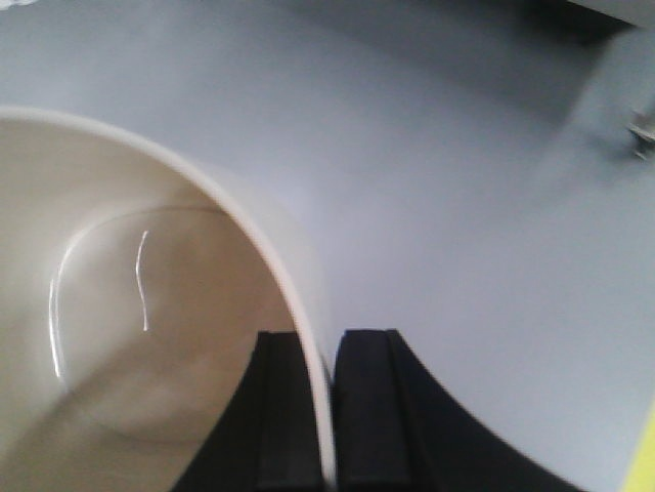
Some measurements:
Query: Range to the white bin located at (134, 309)?
[A] 18.1 cm [B] 12.5 cm
Result: A
Query: Find out if the spot at (60, 129) is farther than 30 cm from the camera
[A] Yes [B] No
Result: B
Query: Depth estimate for the spot at (61, 380), please.
[A] 8.2 cm [B] 17.2 cm [C] 3.9 cm [D] 36.2 cm
Result: B
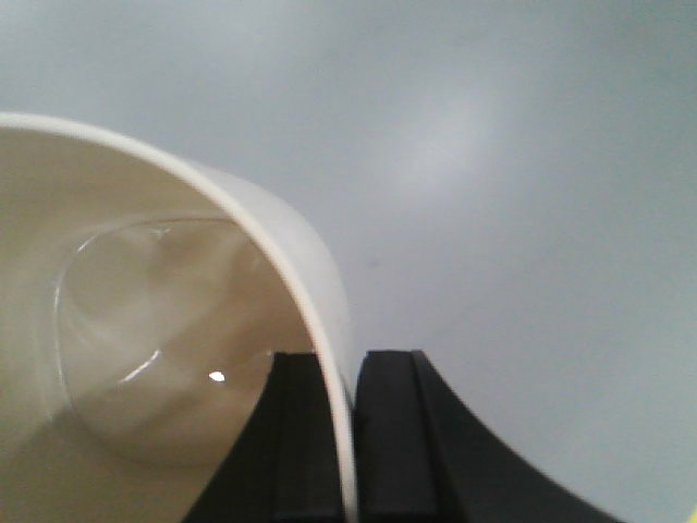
Query: Range to the white bin located at (163, 327)?
[A] 37.2 cm [B] 18.4 cm [C] 26.2 cm
Result: B
Query: Find out if the spot at (78, 446) is farther than 30 cm from the camera
[A] Yes [B] No
Result: B
Query: Depth estimate for the spot at (32, 420), please.
[A] 15.9 cm [B] 7.9 cm
Result: A
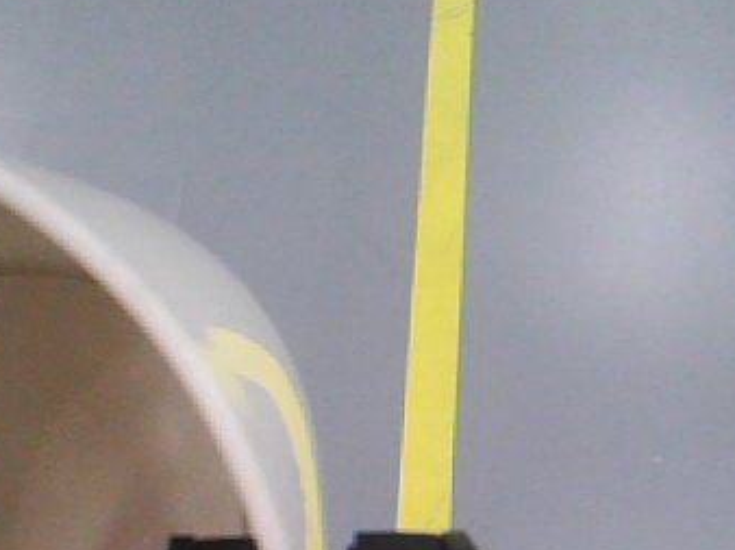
Query: Range to the spot at (279, 485)?
[A] 10.1 cm [B] 2.6 cm [C] 5.1 cm [D] 19.8 cm
Result: A
Query: Find out if the spot at (205, 479) is farther than 8 cm from the camera
[A] Yes [B] No
Result: A
Query: Depth estimate for the spot at (16, 305), please.
[A] 1.8 cm [B] 3.9 cm [C] 18.0 cm [D] 8.4 cm
Result: C
